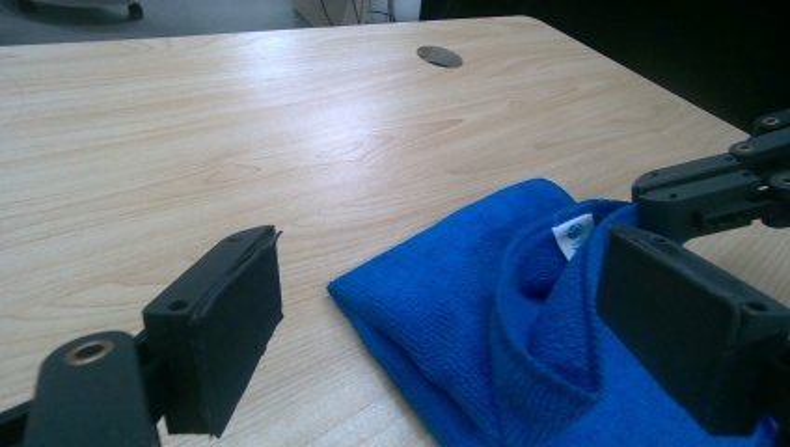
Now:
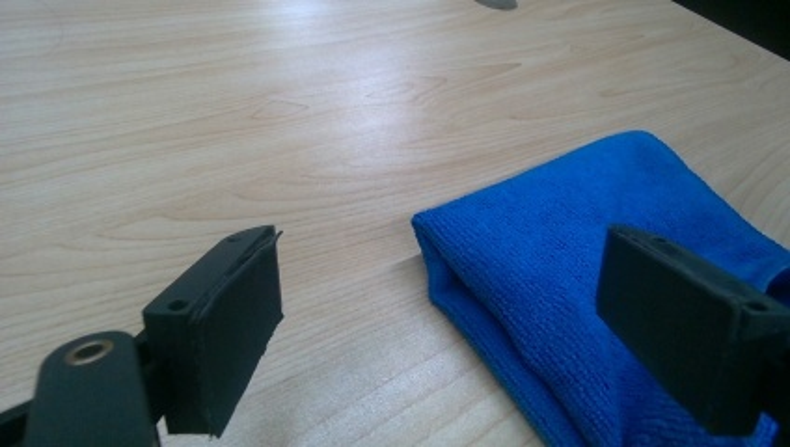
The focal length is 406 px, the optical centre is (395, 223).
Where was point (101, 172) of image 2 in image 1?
[56, 241]
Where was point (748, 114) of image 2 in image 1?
[666, 161]
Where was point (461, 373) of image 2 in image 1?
[393, 421]
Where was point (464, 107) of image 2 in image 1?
[408, 163]
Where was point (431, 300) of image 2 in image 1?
[366, 354]
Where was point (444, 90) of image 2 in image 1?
[390, 147]
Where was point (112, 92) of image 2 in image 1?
[70, 160]
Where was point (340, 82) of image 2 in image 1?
[292, 144]
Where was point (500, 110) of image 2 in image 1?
[441, 166]
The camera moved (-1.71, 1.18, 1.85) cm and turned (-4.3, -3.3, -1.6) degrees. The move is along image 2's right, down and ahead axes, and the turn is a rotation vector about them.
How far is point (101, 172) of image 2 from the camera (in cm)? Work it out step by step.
Match in image 1: (56, 241)
Lens distortion: small
With the camera's turn undone = (56, 241) rotated by (4.3, 3.3, 1.6) degrees = (94, 202)
Shift in y = 202 − 172 = 30 px
Pixels from centre = 202 − 223 = -21 px
Depth = (focal length × move down − pixels from centre × move ahead) ÷ shift = (406 × 1.18 − (-21) × 1.85) ÷ 30 = (479.08 − (-38.85)) ÷ 30 = 517.93 ÷ 30 = 17.3 cm
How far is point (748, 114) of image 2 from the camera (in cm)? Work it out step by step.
Match in image 1: (666, 161)
Lens distortion: small
With the camera's turn undone = (666, 161) rotated by (4.3, 3.3, 1.6) degrees = (708, 134)
Shift in x = 708 − 748 = -40 px
Pixels from centre = 708 − 395 = 313 px
Depth = (focal length × move right − pixels from centre × move ahead) ÷ shift = (406 × (-1.71) − 313 × 1.85) ÷ (-40) = (-694.26 − 579.05) ÷ (-40) = -1273.31 ÷ (-40) = 31.8 cm
